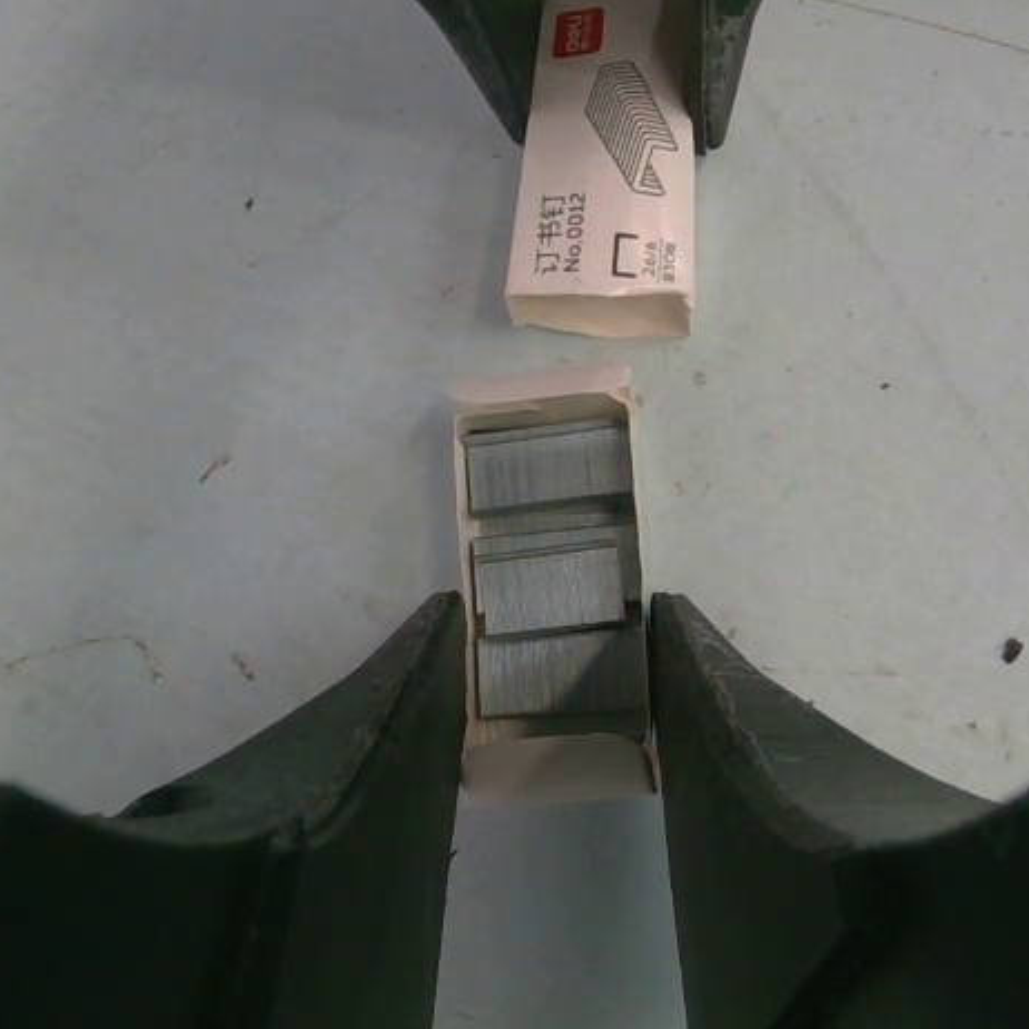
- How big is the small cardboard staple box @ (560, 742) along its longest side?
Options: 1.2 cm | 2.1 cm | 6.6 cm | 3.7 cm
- 6.6 cm
